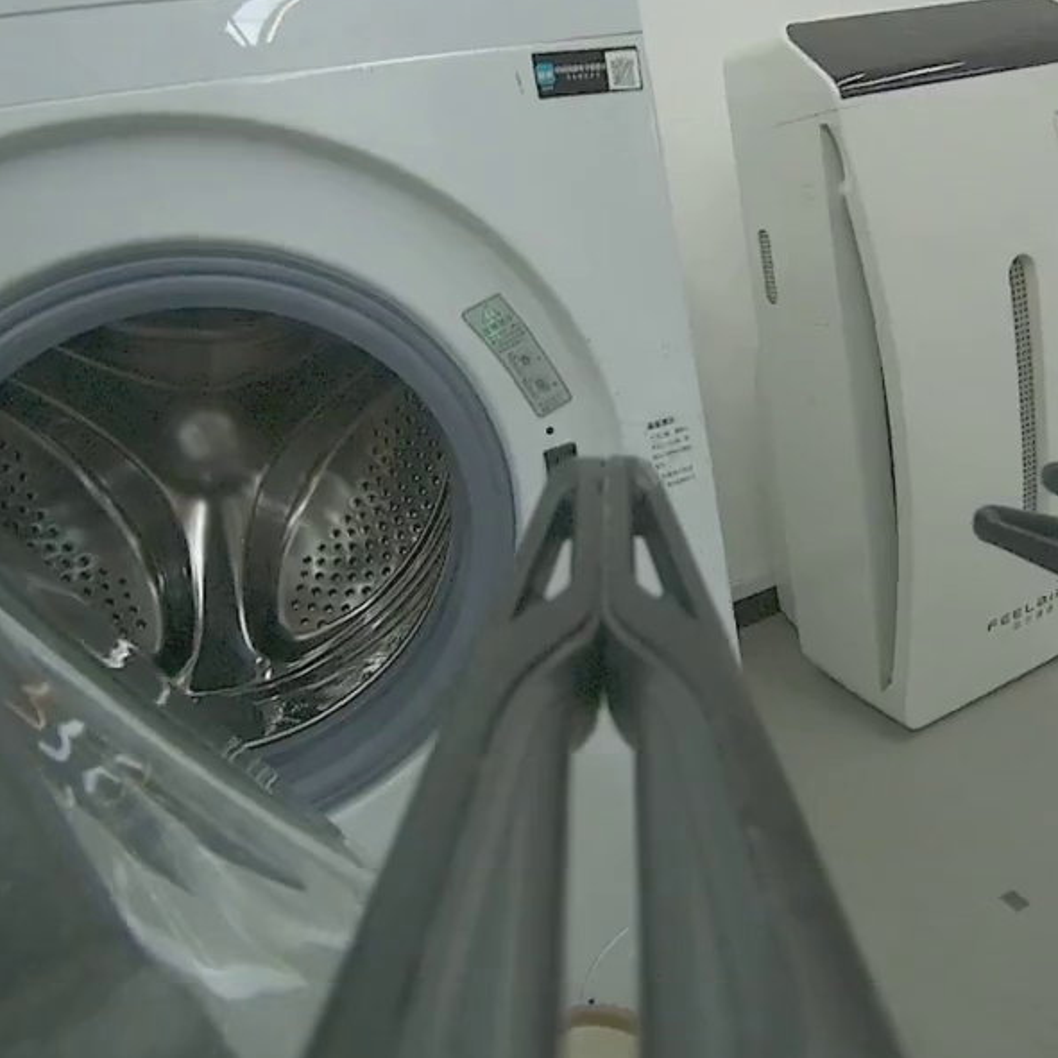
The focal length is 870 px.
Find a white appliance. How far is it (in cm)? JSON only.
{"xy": [926, 136], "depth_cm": 78.6}
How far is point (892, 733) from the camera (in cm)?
97.9
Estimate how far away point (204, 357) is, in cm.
79.3
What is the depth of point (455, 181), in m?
0.470
